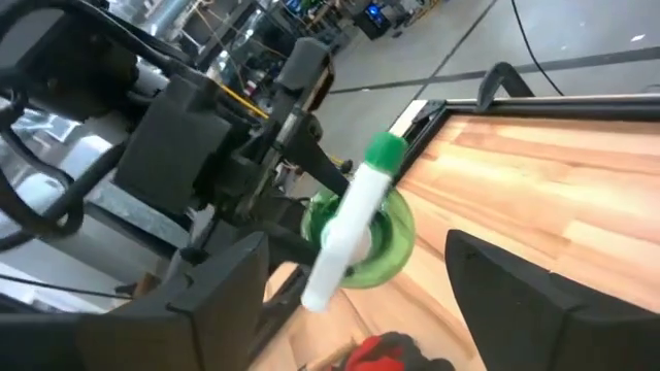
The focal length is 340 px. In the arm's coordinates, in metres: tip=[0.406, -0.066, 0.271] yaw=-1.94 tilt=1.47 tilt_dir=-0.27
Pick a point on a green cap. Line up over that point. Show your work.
Green cap: at (386, 149)
Where the gripper would land: below the picture
Offset right in the picture ≈ 0.022 m
Offset up in the picture ≈ 0.038 m
Picture right, in the arm's axes = (cos(yaw), sin(yaw)) = (cos(-1.94), sin(-1.94)) = (-0.361, -0.933)
Picture up, in the arm's axes = (-sin(yaw), cos(yaw)) = (0.933, -0.361)
Move = offset right × picture right + offset up × picture up = 0.022 × (-0.361, -0.933) + 0.038 × (0.933, -0.361) = (0.028, -0.034) m
New position = tip + move = (0.406, -0.066) + (0.028, -0.034) = (0.434, -0.100) m
Length of the move = √(0.028² + (-0.034)²) = 0.044 m
Lined up before the move (within 0.02 m)? 0.044 ≥ 0.02, so no
